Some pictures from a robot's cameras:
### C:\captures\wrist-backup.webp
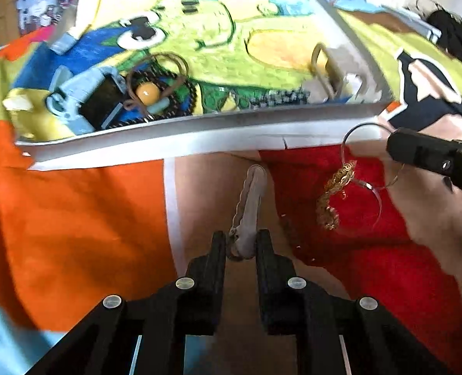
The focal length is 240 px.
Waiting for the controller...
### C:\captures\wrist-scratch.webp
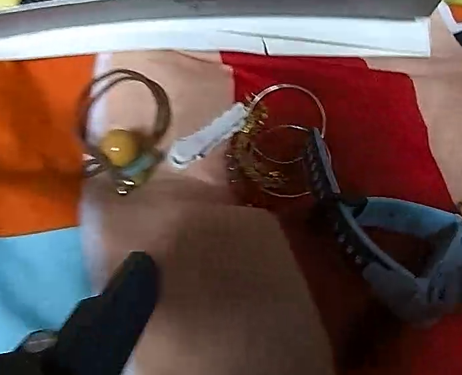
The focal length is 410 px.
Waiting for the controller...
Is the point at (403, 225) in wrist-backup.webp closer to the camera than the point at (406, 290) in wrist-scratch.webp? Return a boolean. false
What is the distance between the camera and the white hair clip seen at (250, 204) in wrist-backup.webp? 0.134 metres
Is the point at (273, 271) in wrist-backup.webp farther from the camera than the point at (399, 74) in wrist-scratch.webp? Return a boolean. false
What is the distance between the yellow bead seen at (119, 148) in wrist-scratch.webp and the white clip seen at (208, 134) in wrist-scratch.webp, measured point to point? 0.052 metres
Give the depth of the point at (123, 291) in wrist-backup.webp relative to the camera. 0.107 metres
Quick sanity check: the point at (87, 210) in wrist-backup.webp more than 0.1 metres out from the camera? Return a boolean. true
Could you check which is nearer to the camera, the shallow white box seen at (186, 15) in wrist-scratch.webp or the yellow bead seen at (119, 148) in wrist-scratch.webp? the yellow bead
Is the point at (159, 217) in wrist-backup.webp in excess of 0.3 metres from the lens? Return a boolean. false
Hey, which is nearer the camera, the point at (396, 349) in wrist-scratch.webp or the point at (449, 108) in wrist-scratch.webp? the point at (396, 349) in wrist-scratch.webp
